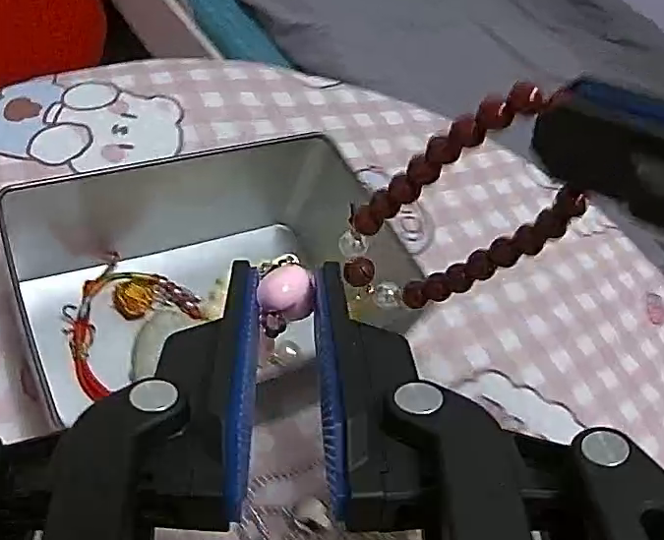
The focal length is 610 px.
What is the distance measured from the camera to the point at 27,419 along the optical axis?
0.212 metres

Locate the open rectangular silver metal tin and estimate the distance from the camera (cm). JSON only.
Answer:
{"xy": [46, 211], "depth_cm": 21.0}

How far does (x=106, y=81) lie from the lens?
32.0 centimetres

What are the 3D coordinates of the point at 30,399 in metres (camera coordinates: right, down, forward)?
(-0.115, 0.056, 0.216)

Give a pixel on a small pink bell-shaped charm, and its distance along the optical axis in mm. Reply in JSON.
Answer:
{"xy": [286, 289], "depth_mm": 122}

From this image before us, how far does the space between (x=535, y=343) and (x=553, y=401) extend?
35 mm

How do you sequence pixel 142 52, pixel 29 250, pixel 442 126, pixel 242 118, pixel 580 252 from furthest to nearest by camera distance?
pixel 142 52 > pixel 442 126 > pixel 580 252 > pixel 242 118 > pixel 29 250

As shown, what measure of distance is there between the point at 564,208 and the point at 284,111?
268 mm

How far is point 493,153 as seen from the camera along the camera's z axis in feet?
1.332

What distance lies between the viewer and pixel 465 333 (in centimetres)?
30.7

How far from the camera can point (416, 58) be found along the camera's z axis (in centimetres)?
83.1

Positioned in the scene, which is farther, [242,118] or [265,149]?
[242,118]

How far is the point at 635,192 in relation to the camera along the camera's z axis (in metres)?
0.101

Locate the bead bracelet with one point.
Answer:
(410, 192)

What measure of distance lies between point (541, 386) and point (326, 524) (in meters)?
0.136

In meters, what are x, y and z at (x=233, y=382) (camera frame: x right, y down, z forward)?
(-0.014, 0.017, 0.089)

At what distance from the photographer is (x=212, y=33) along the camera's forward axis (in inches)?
34.03

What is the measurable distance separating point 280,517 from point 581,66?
95.7 centimetres

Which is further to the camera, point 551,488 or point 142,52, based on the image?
point 142,52

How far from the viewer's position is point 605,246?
38.6 centimetres
